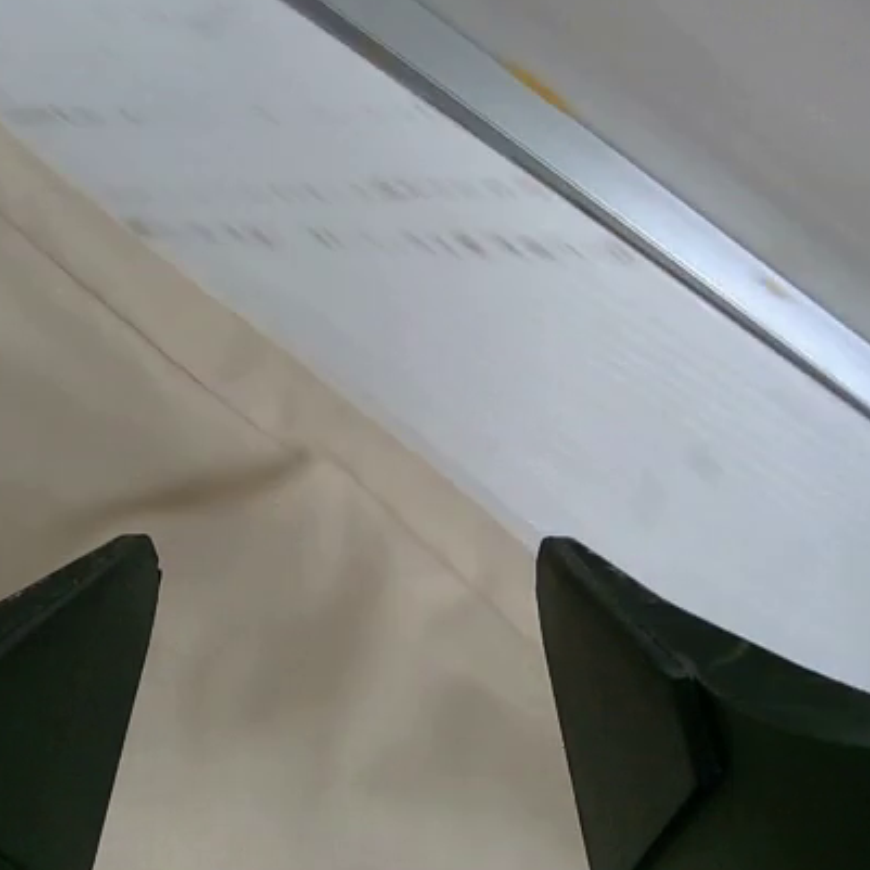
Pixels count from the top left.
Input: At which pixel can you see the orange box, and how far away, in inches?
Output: can't see any orange box
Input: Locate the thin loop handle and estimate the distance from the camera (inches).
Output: not in this picture
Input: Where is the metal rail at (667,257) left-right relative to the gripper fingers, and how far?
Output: right: 4.0 inches
